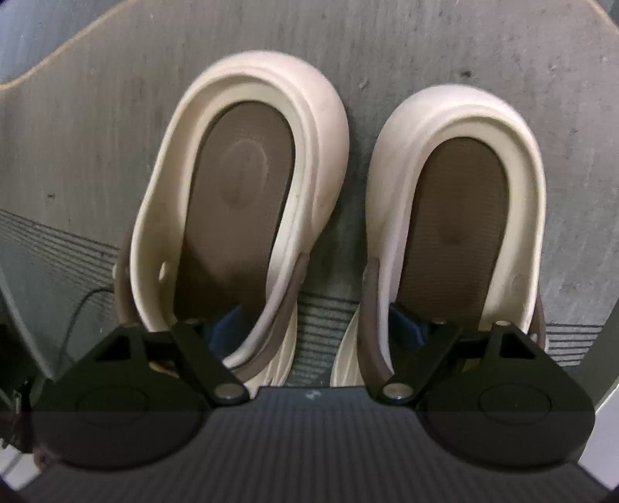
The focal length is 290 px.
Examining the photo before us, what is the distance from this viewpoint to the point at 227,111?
0.427ft

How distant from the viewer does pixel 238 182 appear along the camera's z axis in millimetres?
139

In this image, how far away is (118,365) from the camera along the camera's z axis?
58mm

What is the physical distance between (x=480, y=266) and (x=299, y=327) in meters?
0.123

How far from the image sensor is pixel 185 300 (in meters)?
0.153

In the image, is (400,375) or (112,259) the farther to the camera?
(112,259)

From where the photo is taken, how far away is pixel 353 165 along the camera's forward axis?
0.485 feet

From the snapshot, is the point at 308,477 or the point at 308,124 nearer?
the point at 308,477

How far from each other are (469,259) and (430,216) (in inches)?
1.20

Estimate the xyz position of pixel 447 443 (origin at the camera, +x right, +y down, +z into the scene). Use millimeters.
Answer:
(24, 35, 39)

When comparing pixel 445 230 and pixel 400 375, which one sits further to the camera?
pixel 445 230

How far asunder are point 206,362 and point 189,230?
3.87 inches

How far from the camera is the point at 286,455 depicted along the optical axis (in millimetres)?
40

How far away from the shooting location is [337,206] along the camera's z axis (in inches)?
6.17

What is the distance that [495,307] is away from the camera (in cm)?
12.5

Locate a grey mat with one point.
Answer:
[77,135]

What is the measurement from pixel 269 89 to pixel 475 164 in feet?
0.338

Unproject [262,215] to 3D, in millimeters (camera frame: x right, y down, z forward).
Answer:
(-26, -17, 139)
